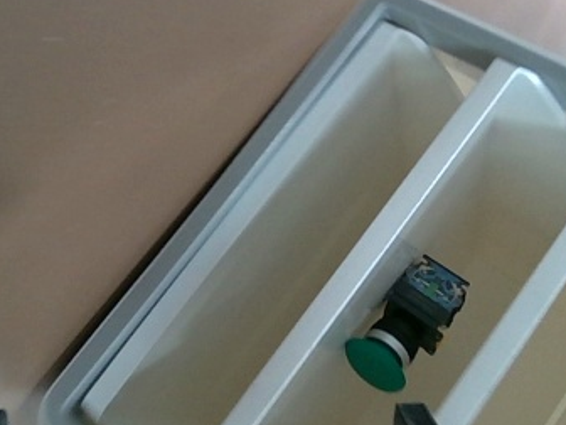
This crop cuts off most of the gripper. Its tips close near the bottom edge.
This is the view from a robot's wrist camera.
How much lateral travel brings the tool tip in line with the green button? 7.6 cm to the right.
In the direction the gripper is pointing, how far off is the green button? About 17.3 cm.
